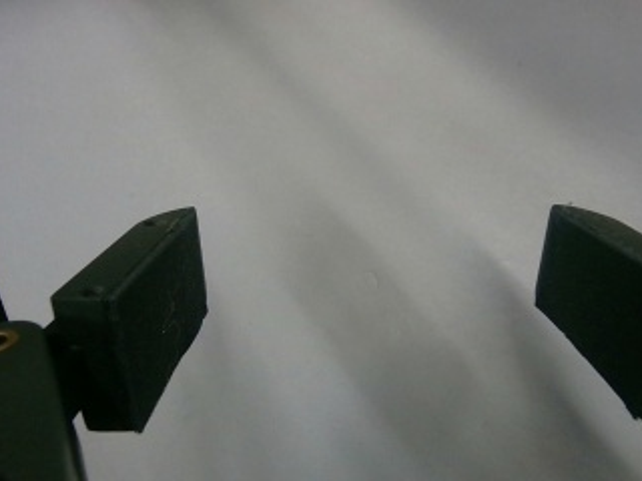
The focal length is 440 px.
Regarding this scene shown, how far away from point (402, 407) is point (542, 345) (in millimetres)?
38

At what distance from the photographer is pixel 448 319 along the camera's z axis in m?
0.115

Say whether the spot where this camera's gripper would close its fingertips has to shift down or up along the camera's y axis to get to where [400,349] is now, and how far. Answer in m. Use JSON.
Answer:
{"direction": "down", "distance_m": 0.021}

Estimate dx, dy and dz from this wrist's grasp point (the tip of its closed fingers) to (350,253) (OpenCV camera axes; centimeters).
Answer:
(-0.5, -0.5, 1.8)

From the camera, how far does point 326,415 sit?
113 mm

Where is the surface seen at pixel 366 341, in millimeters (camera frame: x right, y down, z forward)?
(12, 28, 118)

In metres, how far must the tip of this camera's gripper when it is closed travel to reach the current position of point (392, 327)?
0.017

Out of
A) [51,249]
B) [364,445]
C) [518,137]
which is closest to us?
[364,445]

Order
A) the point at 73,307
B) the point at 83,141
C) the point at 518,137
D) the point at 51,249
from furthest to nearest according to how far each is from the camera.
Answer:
the point at 83,141
the point at 51,249
the point at 518,137
the point at 73,307

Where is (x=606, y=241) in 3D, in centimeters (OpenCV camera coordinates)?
(5.2, 0.0, 7.6)

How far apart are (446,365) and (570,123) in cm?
8.2

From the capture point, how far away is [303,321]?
0.125m

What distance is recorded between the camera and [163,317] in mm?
80

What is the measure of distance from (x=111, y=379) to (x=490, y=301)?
0.090 metres

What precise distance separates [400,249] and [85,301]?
0.085m

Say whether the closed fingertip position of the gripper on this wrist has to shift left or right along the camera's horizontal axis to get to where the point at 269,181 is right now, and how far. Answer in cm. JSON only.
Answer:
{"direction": "left", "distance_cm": 3.1}

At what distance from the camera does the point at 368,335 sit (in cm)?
11.9

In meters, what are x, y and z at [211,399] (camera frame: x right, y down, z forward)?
(-0.031, 0.045, 0.123)

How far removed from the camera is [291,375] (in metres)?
0.120

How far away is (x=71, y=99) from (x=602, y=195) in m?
0.209

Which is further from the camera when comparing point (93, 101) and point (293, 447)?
point (93, 101)

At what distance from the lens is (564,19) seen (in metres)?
0.144

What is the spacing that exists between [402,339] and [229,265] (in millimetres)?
59

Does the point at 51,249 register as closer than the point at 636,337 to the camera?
No

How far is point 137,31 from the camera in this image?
20.3cm

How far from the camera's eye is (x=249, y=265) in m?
0.138
